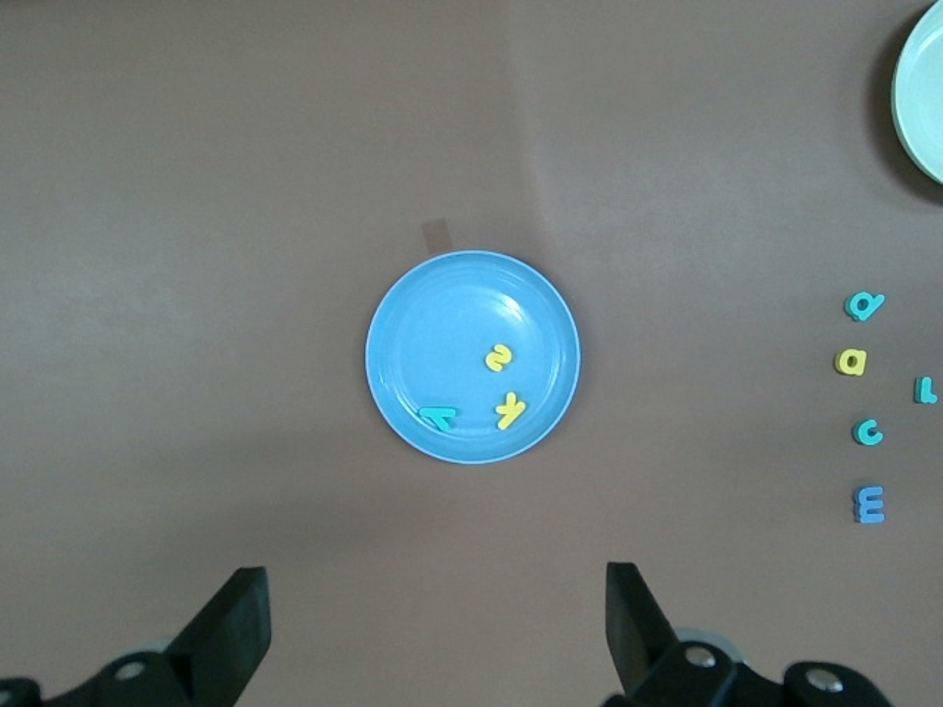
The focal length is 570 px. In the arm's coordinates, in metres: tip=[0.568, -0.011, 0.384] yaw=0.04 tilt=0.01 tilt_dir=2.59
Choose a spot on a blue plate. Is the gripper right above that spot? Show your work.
Blue plate: pixel (472, 357)
Where the gripper would land: (468, 391)
Gap right in the image ≈ 0.004 m
Gap up in the image ≈ 0.032 m
Image right, in the arm's axes = (cos(yaw), sin(yaw)) = (cos(0.04), sin(0.04)) = (0.999, 0.040)
Image up, in the arm's axes = (-sin(yaw), cos(yaw)) = (-0.040, 0.999)
Move = gap right × image right + gap up × image up = 0.004 × (0.999, 0.040) + 0.032 × (-0.040, 0.999) = (0.003, 0.032) m
Target = tip + move = (0.568, -0.011) + (0.003, 0.032) = (0.571, 0.021) m
Distance to move = √(0.003² + 0.032²) = 0.032 m
Lined up (within 0.02 m)? 0.032 ≥ 0.02, so no
